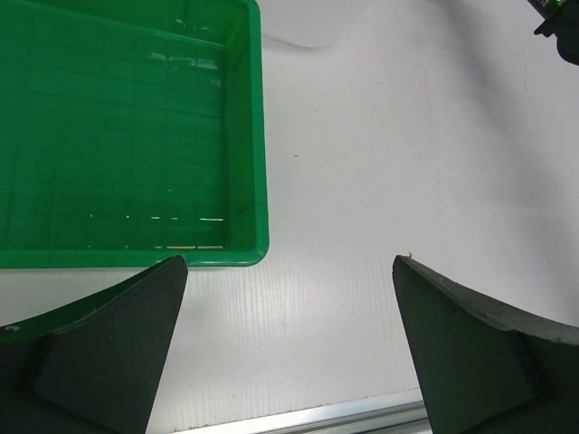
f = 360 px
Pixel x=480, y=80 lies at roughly 51.7 cm from the camera.
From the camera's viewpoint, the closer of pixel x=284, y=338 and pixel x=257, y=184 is pixel x=257, y=184.
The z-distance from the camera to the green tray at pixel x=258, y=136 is 29.2 cm.
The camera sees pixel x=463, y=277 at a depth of 42.6 cm.
